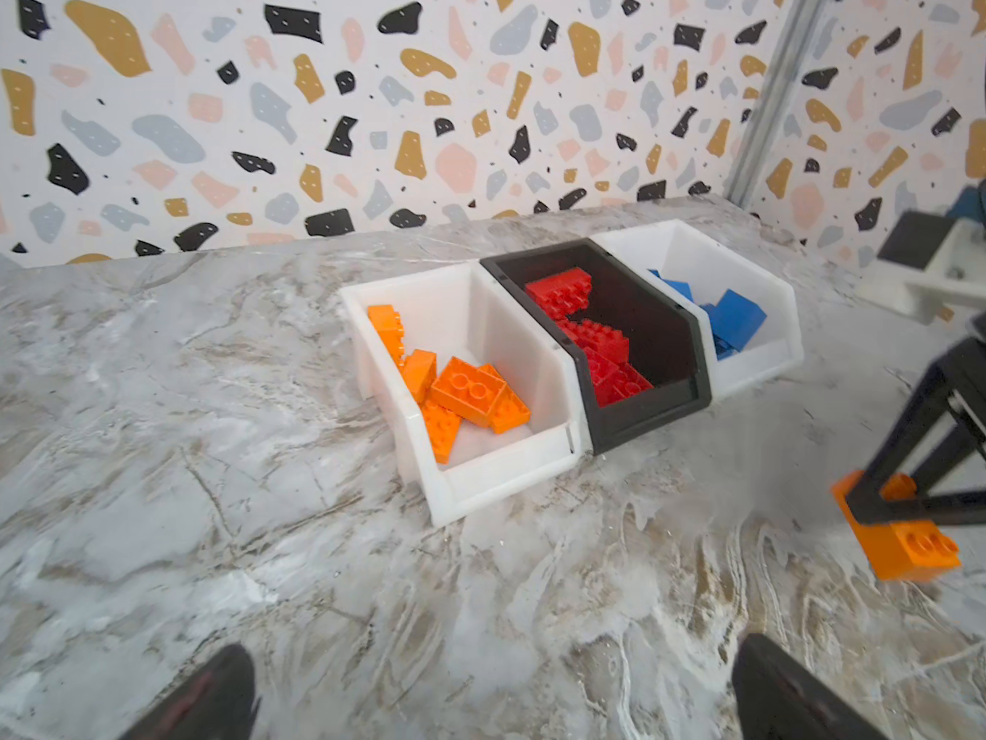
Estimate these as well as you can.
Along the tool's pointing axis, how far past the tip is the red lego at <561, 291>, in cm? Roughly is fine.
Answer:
37 centimetres.
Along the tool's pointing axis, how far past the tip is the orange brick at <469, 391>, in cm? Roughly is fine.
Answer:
27 centimetres.
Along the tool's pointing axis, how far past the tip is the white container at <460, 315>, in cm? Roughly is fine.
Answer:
35 centimetres.
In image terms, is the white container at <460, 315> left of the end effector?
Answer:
Yes.
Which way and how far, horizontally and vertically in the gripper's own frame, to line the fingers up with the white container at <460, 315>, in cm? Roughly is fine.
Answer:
Left by 2 centimetres, then down by 5 centimetres.
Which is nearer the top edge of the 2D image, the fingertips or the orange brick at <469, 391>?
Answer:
The orange brick at <469, 391> is closer to the top edge than the fingertips.
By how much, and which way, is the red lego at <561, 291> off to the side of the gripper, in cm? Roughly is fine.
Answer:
Right by 7 centimetres.
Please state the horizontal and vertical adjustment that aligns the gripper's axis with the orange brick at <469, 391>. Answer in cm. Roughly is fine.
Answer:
Left by 1 centimetre, then down by 7 centimetres.
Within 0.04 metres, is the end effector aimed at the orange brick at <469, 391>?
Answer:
No.
